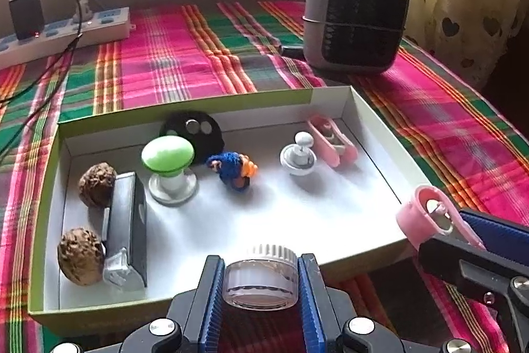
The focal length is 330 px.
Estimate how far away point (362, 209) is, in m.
0.22
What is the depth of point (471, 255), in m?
0.10
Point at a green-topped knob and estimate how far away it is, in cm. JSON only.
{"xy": [167, 154], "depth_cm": 19.3}
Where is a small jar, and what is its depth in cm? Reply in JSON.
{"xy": [261, 280], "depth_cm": 10.3}
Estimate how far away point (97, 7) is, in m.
0.42
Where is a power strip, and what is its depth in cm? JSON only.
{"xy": [108, 26], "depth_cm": 36.2}
